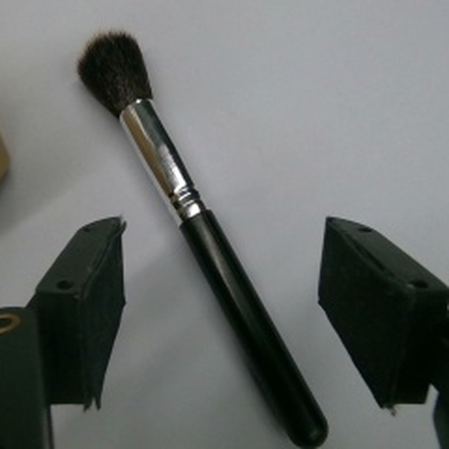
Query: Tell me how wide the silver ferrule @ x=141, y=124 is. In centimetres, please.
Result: 1.1 cm or so.
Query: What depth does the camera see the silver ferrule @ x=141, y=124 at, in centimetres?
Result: About 13.7 cm.
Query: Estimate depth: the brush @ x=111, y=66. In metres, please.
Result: 0.141 m.
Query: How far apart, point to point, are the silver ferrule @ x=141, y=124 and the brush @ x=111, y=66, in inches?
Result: About 0.9 in.
